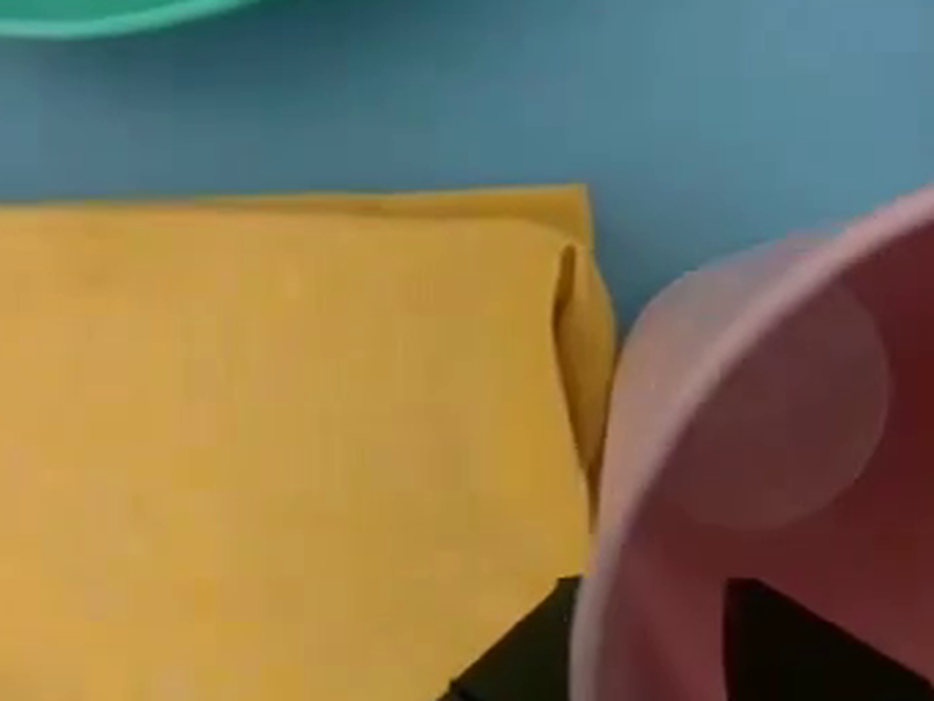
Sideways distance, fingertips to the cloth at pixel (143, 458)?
10.1 centimetres to the left.
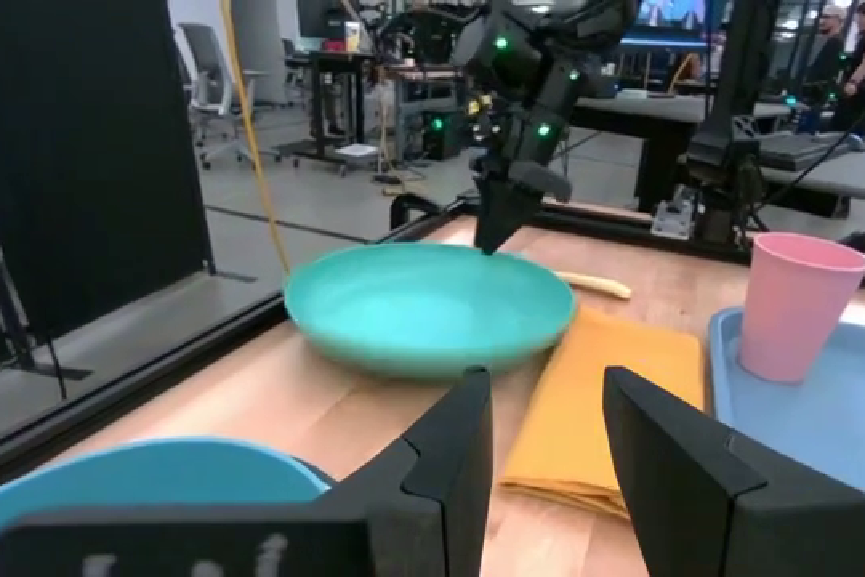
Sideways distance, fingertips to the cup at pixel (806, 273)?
21.5 centimetres to the right.
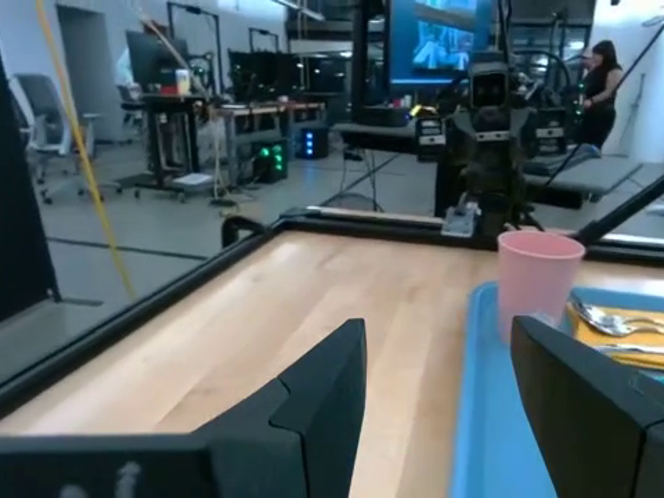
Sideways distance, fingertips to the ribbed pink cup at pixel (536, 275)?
12.1 centimetres to the right.
